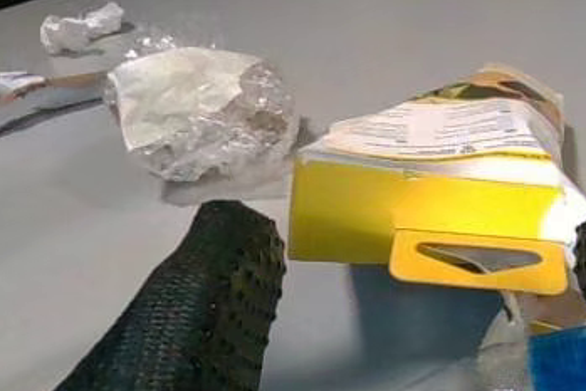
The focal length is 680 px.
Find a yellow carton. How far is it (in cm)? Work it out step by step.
Pixel: (444, 188)
Endpoints: (297, 159), (572, 185)
Size in the image = √((572 − 297)² + (185 − 159)²) = 276 px
True size ≈ 8.3 cm
Distance = focal length × true size ÷ size in the image = 680 × 8.3 ÷ 276 = 20.4 cm
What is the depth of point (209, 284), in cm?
7.7
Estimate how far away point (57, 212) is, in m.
0.356
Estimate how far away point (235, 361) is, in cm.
7.9
